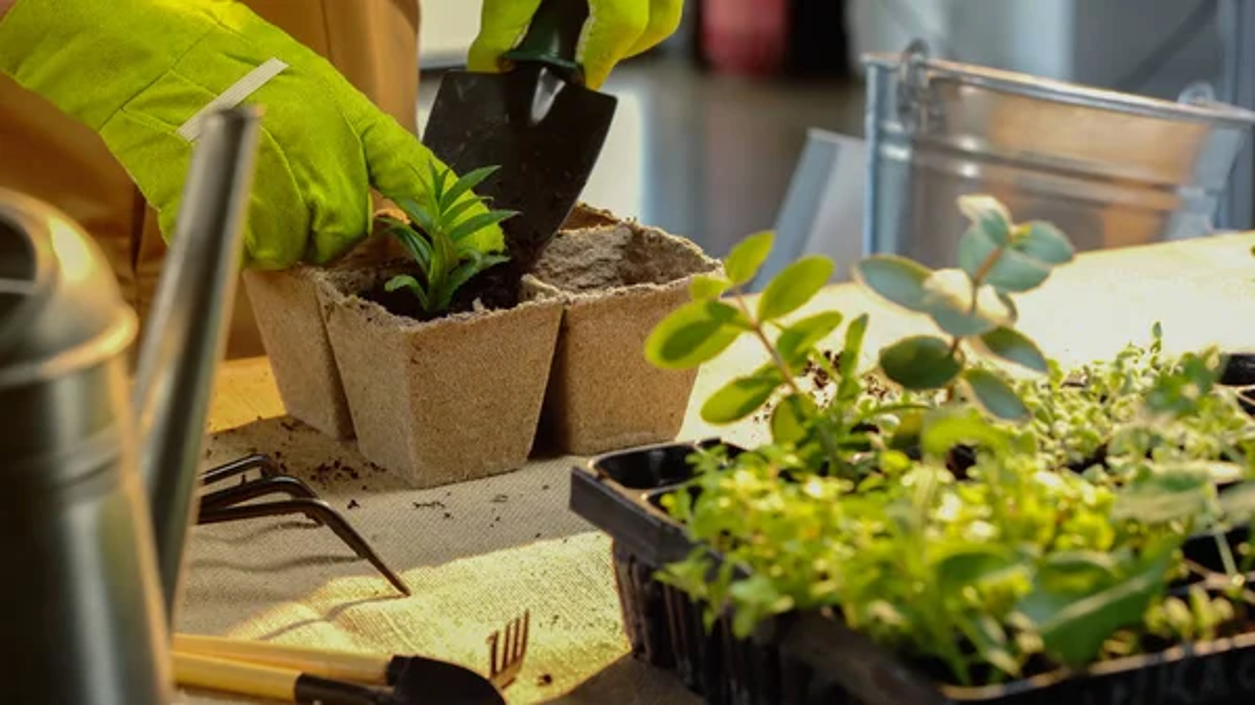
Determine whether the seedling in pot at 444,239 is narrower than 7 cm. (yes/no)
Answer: Yes
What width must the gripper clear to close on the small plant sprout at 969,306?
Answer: Close to 5.7 cm.
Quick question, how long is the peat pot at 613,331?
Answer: Looks like 9.1 cm.
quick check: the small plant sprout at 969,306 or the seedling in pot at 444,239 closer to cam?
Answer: The small plant sprout is nearer.
